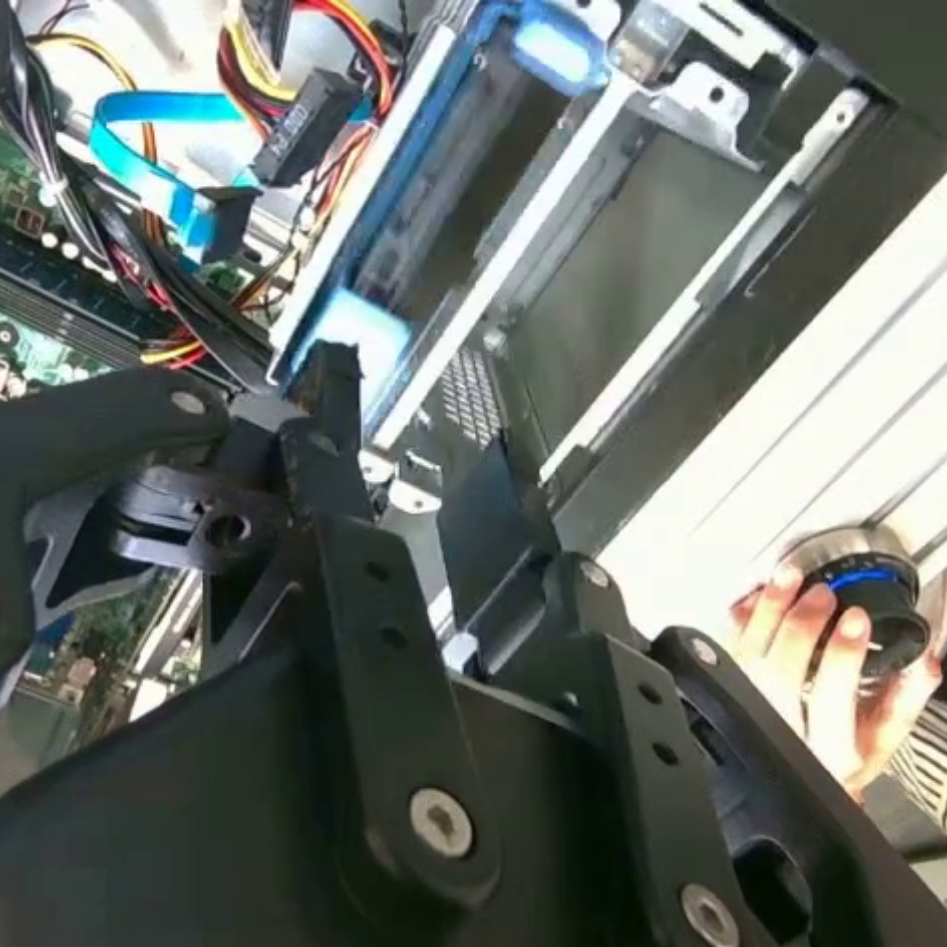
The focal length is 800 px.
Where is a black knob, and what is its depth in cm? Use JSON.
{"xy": [859, 594], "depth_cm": 39.6}
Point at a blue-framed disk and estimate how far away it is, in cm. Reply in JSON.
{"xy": [410, 163], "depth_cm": 19.0}
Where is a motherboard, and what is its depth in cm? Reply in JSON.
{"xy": [25, 223], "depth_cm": 32.6}
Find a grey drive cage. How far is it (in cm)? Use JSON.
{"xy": [665, 211], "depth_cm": 26.2}
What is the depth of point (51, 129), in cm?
25.0
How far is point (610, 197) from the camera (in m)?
0.322
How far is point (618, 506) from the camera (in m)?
0.208
